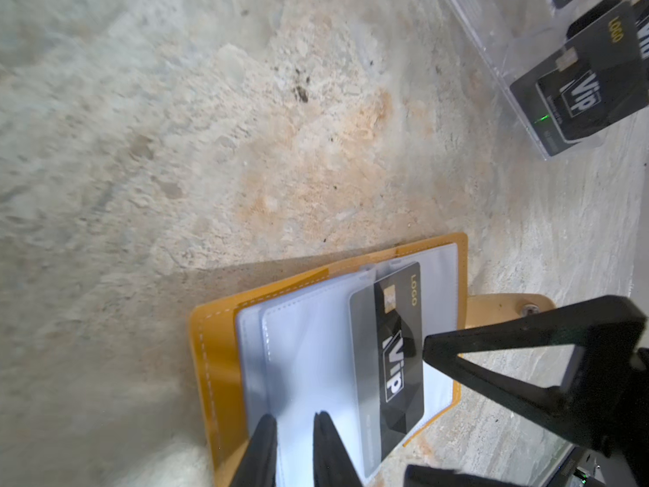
gripper approach distance the mustard-yellow booklet wallet at pixel <216, 367>:
0.7 cm
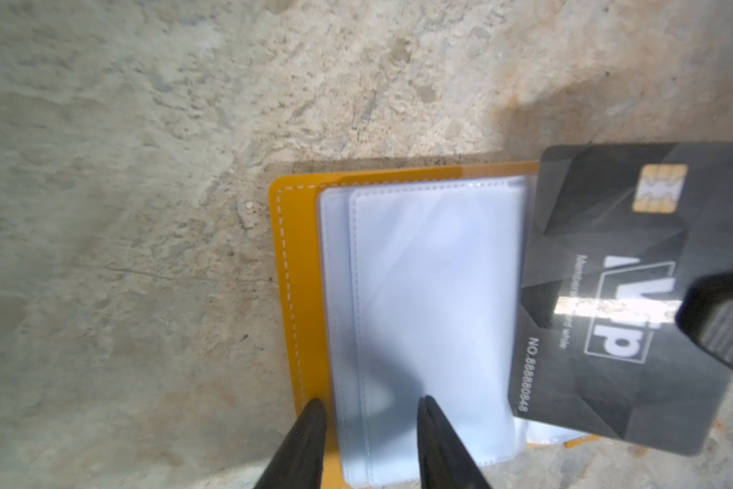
gripper approach distance the floppy-sleeved card holder at pixel <301, 283>:
0.9 cm
